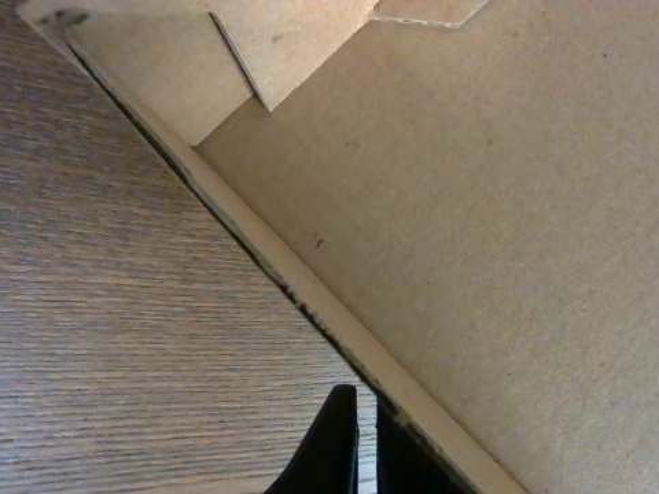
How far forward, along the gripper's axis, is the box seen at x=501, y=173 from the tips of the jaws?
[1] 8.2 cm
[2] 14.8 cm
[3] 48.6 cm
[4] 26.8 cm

[1] 8.2 cm

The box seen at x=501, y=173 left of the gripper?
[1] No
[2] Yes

[1] No

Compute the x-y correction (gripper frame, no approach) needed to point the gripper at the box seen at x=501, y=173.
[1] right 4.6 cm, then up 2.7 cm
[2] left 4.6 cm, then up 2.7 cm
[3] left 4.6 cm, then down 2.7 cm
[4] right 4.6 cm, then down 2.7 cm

[1] right 4.6 cm, then up 2.7 cm

